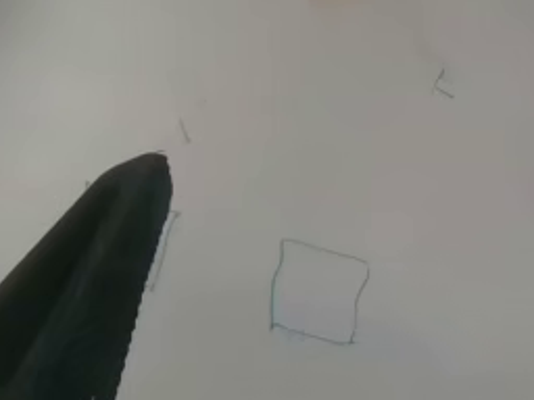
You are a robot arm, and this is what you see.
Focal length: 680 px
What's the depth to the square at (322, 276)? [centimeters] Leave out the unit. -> 37.3
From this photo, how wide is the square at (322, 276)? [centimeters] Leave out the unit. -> 4.7
